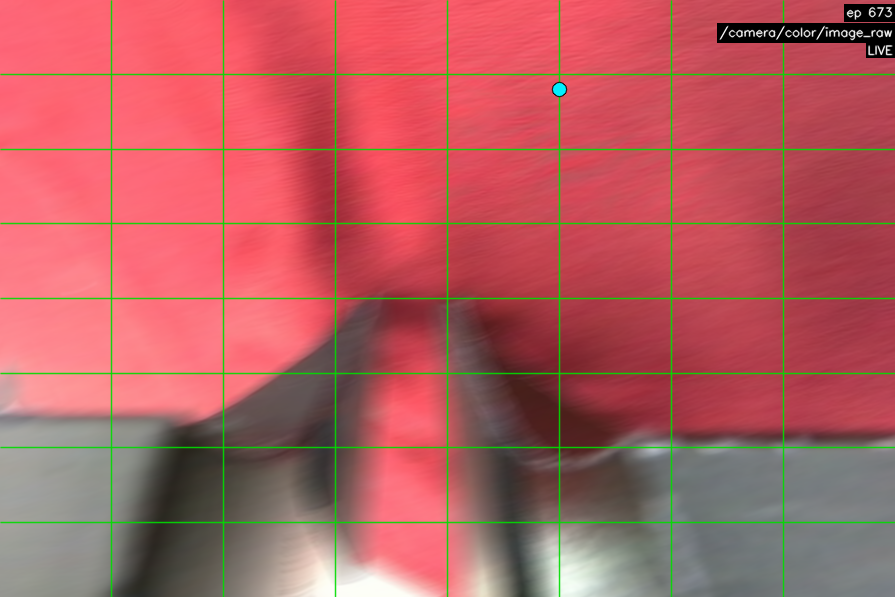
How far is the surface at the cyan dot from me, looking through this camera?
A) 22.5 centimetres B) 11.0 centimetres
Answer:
B) 11.0 centimetres
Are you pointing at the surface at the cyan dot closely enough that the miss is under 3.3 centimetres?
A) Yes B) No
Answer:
B) No
